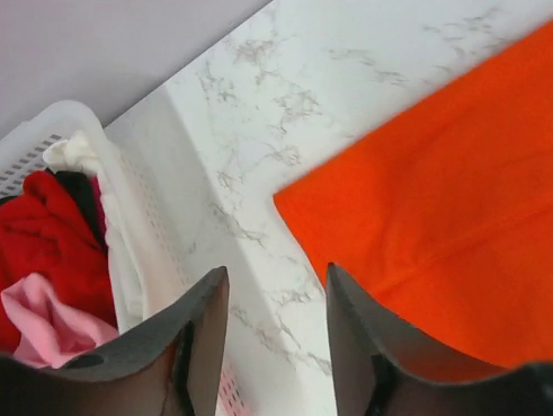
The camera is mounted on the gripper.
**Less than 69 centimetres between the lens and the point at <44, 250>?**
Yes.

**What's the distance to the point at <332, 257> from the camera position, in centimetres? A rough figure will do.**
The point at <332, 257> sits about 37 centimetres away.

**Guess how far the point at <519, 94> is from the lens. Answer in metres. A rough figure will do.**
I'd estimate 0.32 metres.

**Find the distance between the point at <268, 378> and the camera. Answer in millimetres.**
Roughly 396 millimetres from the viewpoint.

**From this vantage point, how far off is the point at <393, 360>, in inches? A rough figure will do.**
Around 3 inches.

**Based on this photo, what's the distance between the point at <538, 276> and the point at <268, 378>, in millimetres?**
Estimated: 238 millimetres.

